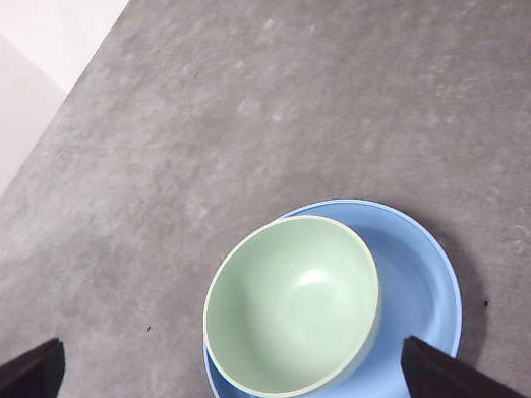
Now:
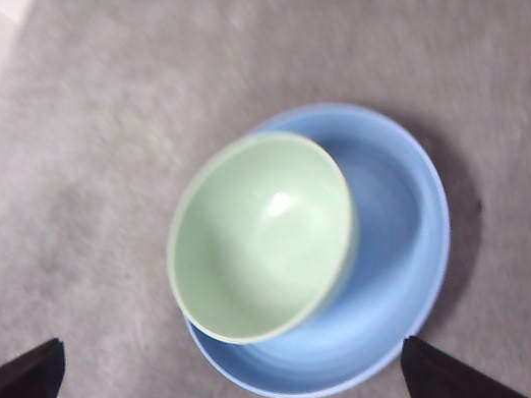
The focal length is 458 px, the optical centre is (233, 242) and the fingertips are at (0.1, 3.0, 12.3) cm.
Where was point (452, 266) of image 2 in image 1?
[460, 353]
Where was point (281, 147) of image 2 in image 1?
[317, 227]
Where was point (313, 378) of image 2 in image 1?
out of view
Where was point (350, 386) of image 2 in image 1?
out of view
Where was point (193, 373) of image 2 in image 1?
out of view
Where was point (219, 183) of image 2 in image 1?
[256, 251]
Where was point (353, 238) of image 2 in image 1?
[376, 317]
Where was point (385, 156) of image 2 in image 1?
[405, 249]
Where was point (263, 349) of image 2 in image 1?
out of view
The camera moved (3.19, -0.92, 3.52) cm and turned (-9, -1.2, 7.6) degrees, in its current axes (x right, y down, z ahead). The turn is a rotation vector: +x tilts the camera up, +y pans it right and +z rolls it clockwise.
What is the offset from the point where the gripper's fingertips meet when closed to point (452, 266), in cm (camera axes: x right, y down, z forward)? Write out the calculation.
Same point in image 1: (460, 353)
Lens distortion: small
Corrected for the turn = (460, 353) rotated by (9, 1.2, -7.6) degrees = (475, 249)
Shift in x = 475 - 452 = 23 px
Pixels from centre = 475 - 233 = 242 px
Depth = (focal length * move right - pixels from centre * move ahead) / shift = (458 * 3.19 - 242 * 3.52) / 23 = (1461.02 - 851.84) / 23 = 609.18 / 23 = 26.5 cm
Right of the camera = (x - centre x) * depth / focal length = (452 - 233) * 26.5 / 458 = 12.7 cm
Down from the camera = (y - centre y) * depth / focal length = (266 - 242) * 26.5 / 458 = 1.4 cm
From the fingertips = (right, down, depth) - fingertips = (12.7, 1.4, 26.5) - (0.1, 3.0, 12.3) = (12.6, -1.6, 14.2) cm
If I closed now, would that point be between the fingertips? no
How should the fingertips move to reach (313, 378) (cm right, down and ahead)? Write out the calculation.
Same point in image 1: out of view, so can't triangulate
Depth: about 28.2 cm
Right of the camera = (x - centre x) * depth / focal length = (313 - 233) * 28.2 / 458 = 4.9 cm
Down from the camera = (y - centre y) * depth / focal length = (378 - 242) * 28.2 / 458 = 8.4 cm
From the fingertips = (right, down, depth) - fingertips = (4.9, 8.4, 28.2) - (0.1, 3.0, 12.3) = (4.8, 5.4, 15.9) cm
If I closed now, would that point be between the fingertips? no
